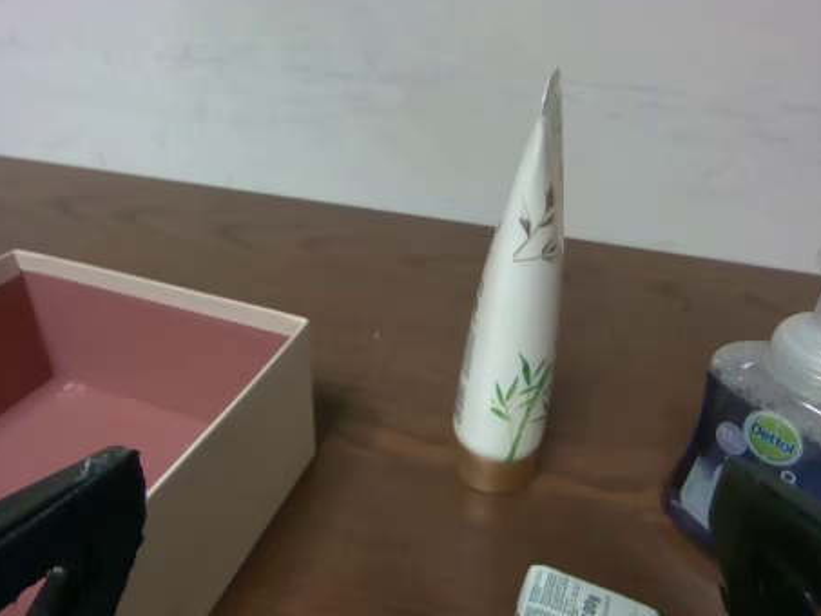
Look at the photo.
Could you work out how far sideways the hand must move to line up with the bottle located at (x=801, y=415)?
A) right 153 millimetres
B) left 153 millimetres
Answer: A
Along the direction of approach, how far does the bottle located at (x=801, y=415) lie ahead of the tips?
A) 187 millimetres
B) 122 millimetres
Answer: B
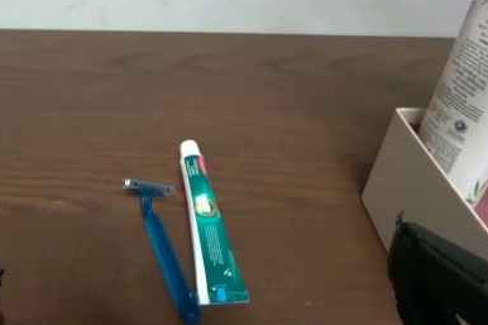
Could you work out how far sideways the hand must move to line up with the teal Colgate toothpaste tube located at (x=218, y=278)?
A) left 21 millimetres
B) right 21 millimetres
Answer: B
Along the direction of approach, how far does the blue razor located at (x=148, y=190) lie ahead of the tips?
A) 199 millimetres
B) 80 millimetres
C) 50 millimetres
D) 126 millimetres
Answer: A
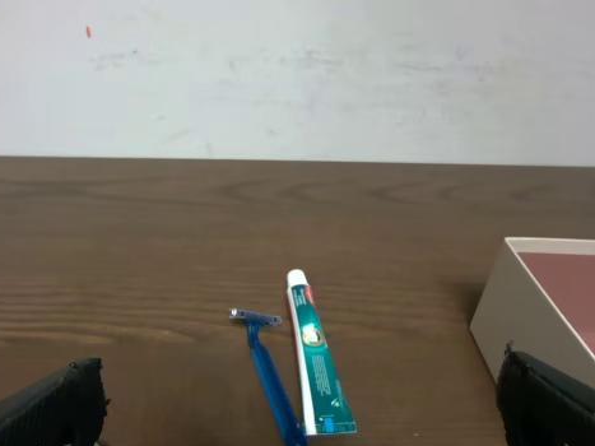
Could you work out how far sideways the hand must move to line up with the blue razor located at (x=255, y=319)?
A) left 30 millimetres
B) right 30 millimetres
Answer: A
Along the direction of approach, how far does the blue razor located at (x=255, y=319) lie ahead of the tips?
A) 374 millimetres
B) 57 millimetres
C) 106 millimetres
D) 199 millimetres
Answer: D
